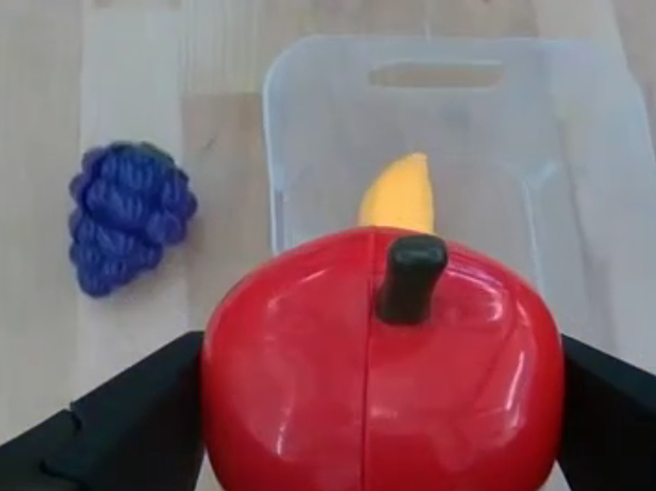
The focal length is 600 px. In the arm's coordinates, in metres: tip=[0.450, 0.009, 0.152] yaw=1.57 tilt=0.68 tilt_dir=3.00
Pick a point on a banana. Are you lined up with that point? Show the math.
Banana: pixel (395, 202)
Spot straight below the gripper: (384, 366)
Gap right in the picture: about 0.028 m
Gap up in the picture: about 0.080 m
Picture right, in the arm's axes = (cos(yaw), sin(yaw)) = (cos(1.57), sin(1.57)) = (0.001, 1.000)
Picture up, in the arm's axes = (-sin(yaw), cos(yaw)) = (-1.000, 0.001)
Move = gap right * picture right + gap up * picture up = 0.028 * (0.001, 1.000) + 0.080 * (-1.000, 0.001) = (-0.080, 0.028) m
Goal = tip + move = (0.450, 0.009) + (-0.080, 0.028) = (0.370, 0.037) m
Length of the move = sqrt((-0.080)^2 + 0.028^2) = 0.085 m
Lined up (within 0.02 m)? 0.085 >= 0.02, so no
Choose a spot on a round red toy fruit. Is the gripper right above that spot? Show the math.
Round red toy fruit: pixel (384, 356)
Spot straight below the gripper: (384, 366)
Gap right in the picture: about -0.006 m
Gap up in the picture: about -0.003 m
Picture right, in the arm's axes = (cos(yaw), sin(yaw)) = (cos(1.57), sin(1.57)) = (0.001, 1.000)
Picture up, in the arm's axes = (-sin(yaw), cos(yaw)) = (-1.000, 0.001)
Move = gap right * picture right + gap up * picture up = -0.006 * (0.001, 1.000) + (-0.003) * (-1.000, 0.001) = (0.003, -0.006) m
Goal = tip + move = (0.450, 0.009) + (0.003, -0.006) = (0.453, 0.003) m
Length of the move = sqrt(0.003^2 + (-0.006)^2) = 0.007 m
Lined up (within 0.02 m)? 0.007 < 0.02, so yes
